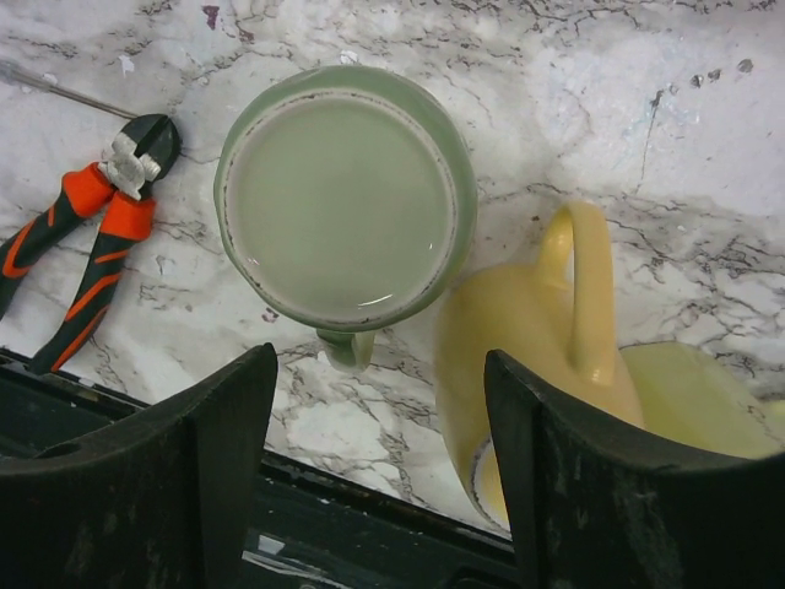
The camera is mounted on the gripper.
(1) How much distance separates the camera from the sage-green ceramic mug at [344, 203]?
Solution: Around 14.2 cm.
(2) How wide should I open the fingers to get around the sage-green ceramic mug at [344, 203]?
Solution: I'd estimate 7.9 cm.
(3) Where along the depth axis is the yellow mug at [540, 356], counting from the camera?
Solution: Depth: 15.9 cm.
